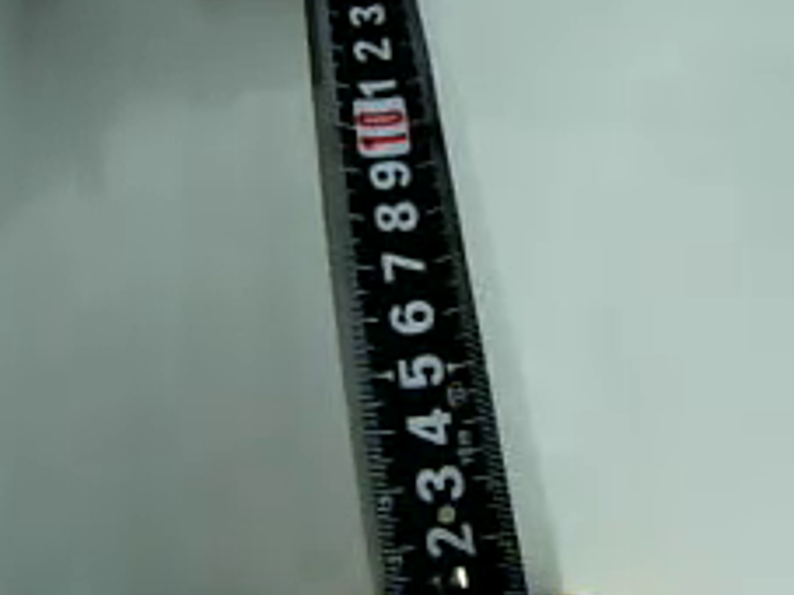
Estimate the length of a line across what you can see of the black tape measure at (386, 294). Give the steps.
Physical size ≈ 2.2 cm
Endpoints: (342, 302), (466, 280)
Size in the image = √((466 - 342)² + (302 - 280)²) = 126 px
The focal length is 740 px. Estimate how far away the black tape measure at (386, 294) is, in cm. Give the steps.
Depth = focal length · physical size / size in the image = 740 · 2.2 / 126 = 12.9 cm
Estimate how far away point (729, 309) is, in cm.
14.3
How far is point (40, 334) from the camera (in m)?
0.147
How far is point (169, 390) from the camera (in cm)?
14.2
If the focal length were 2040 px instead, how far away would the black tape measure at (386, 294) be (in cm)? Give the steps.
Depth = focal length · physical size / size in the image = 2040 · 2.2 / 126 = 35.6 cm
